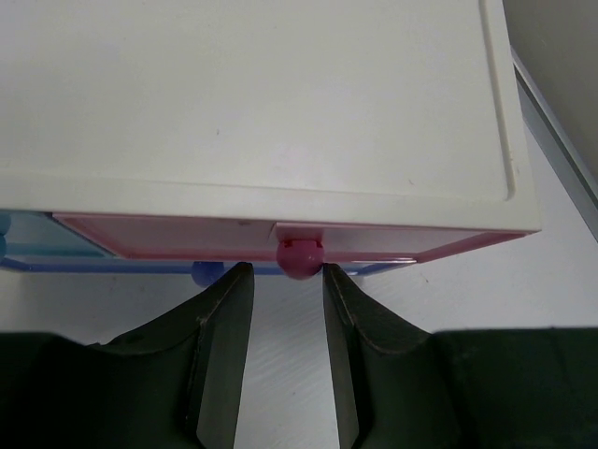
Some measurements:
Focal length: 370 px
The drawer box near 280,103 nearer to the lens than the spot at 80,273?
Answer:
Yes
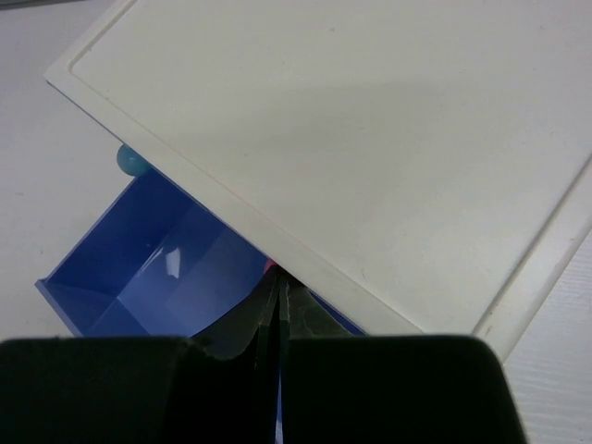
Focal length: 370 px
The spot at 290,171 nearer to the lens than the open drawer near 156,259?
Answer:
Yes
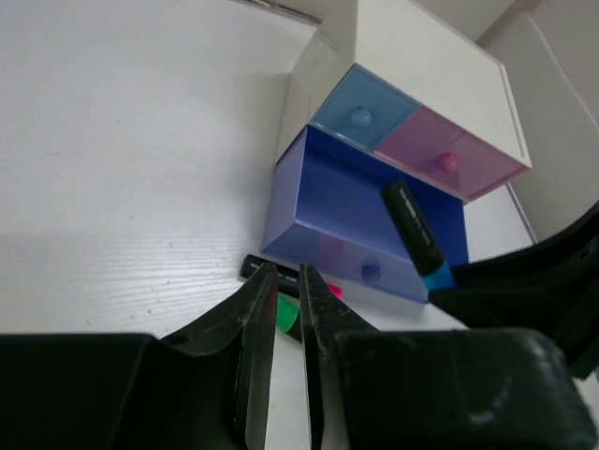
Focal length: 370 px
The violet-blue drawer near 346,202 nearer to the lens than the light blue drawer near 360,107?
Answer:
No
